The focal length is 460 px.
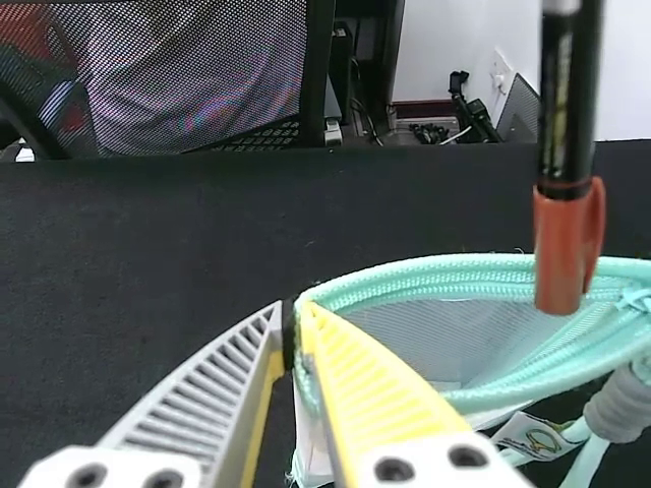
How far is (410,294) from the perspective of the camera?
0.499ft

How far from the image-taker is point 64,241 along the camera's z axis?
418mm

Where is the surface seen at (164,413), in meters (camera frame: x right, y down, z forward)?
(-0.031, 0.032, 0.089)

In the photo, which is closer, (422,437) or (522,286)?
(422,437)

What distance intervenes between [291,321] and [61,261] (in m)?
0.352

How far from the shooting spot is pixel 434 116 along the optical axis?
175.1cm

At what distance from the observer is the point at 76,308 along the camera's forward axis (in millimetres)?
372

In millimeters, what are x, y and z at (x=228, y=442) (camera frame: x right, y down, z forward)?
(-17, 36, 83)

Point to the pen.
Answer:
(569, 163)

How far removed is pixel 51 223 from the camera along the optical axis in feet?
1.416

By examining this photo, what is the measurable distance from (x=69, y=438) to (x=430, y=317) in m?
0.275

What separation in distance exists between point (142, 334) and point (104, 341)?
0.096 feet

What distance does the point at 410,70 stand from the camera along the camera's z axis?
5.452 feet

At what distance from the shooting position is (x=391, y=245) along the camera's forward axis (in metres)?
0.395

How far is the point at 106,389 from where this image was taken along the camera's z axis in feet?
1.074

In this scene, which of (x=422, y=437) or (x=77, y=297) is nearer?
(x=422, y=437)

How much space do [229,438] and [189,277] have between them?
31.1cm

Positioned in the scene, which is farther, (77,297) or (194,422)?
(77,297)
